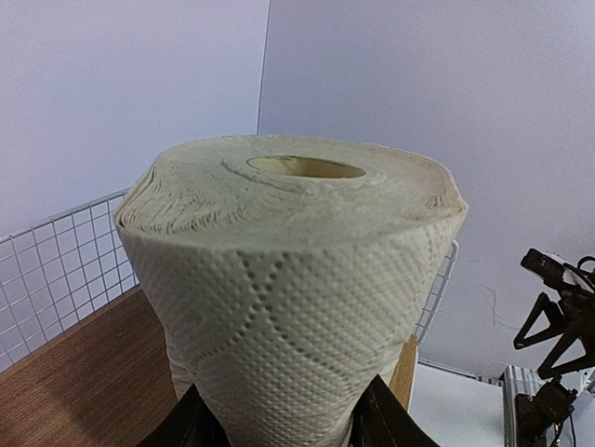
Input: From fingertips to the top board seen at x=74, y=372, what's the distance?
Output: approx. 11.2 cm
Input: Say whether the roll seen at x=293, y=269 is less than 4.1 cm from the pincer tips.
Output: no
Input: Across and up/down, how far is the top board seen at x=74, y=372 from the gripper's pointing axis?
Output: left 10.6 cm and down 3.3 cm
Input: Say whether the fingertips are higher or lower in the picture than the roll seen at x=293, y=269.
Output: lower
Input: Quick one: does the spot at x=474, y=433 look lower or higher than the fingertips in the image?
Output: lower
